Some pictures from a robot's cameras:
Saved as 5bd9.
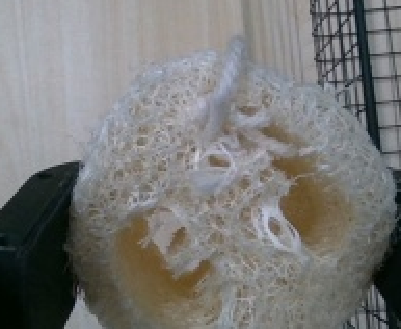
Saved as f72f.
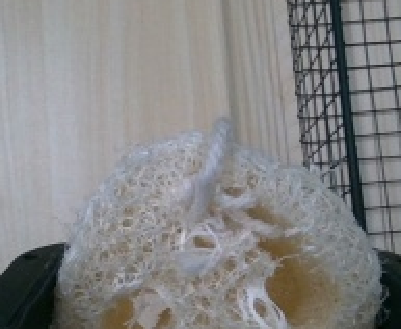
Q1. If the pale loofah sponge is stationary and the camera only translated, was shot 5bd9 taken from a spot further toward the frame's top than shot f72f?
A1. no

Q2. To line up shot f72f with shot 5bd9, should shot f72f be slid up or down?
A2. up

